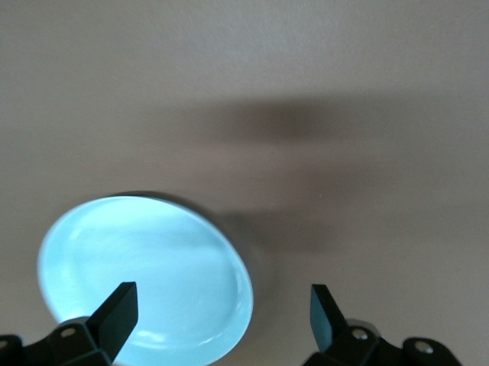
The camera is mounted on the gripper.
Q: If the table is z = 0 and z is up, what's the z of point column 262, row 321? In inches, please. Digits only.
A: 0.0
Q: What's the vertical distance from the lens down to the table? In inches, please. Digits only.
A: 8.6
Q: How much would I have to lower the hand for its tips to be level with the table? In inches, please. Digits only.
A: 3.5
